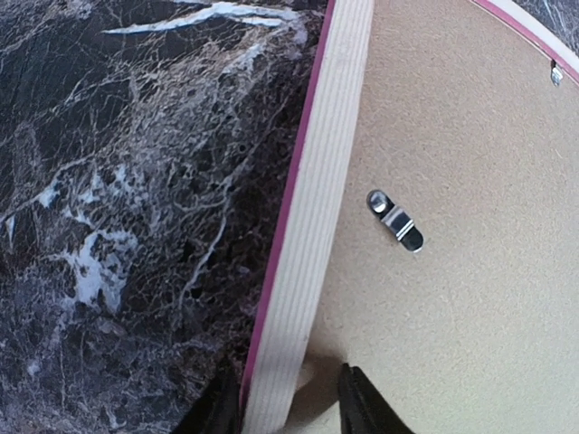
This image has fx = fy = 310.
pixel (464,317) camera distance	10.5 cm
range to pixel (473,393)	10.7 cm
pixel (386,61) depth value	10.3 cm
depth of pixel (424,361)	10.3 cm
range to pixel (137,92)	9.7 cm
